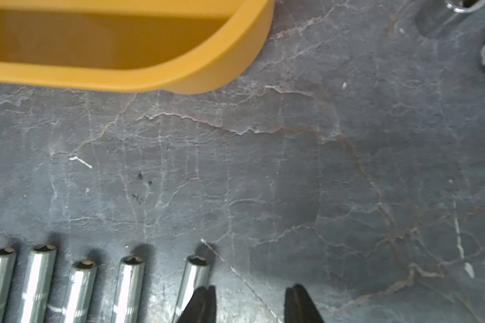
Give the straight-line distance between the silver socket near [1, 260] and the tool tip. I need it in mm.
144 millimeters
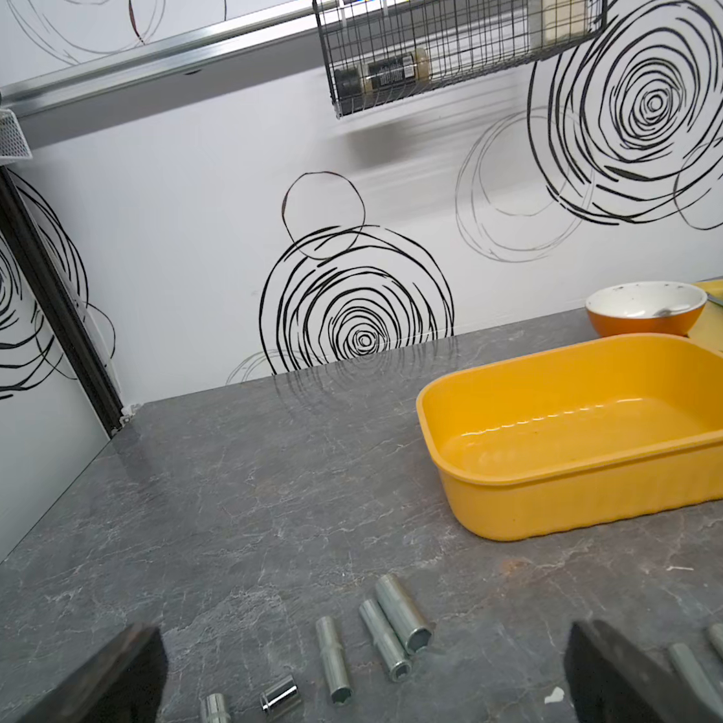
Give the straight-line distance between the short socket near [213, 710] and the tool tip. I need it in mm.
211 millimeters
